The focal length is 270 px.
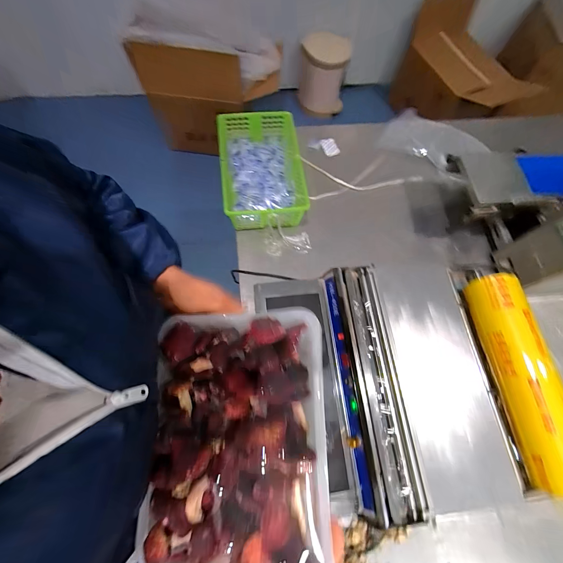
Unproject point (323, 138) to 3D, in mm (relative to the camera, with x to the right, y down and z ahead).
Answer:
(133, -453, 849)

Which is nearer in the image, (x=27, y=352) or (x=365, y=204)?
(x=27, y=352)

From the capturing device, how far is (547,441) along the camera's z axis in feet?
1.575

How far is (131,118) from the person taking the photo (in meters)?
1.549

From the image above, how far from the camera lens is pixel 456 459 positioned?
48.9cm

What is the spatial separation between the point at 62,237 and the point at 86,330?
0.261ft

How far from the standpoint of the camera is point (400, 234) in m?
0.752

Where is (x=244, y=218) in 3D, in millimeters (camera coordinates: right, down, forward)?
(-94, -161, 684)

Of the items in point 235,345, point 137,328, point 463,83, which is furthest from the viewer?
point 463,83

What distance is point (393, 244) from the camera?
0.761 meters

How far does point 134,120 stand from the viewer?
1559 mm

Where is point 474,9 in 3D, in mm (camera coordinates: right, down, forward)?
(1089, -1532, 1510)

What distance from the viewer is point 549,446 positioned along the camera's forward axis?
1.564 feet

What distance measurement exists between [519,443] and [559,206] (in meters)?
0.495

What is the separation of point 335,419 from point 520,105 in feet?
5.893

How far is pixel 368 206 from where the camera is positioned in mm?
783

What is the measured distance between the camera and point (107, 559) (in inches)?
8.32

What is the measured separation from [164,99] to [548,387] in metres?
1.779

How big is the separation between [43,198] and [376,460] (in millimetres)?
592

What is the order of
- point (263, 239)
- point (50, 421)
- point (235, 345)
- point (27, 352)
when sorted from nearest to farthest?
point (27, 352), point (50, 421), point (235, 345), point (263, 239)

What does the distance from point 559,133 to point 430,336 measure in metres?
0.915

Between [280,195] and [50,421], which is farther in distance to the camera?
[280,195]

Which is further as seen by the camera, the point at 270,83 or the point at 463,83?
the point at 463,83
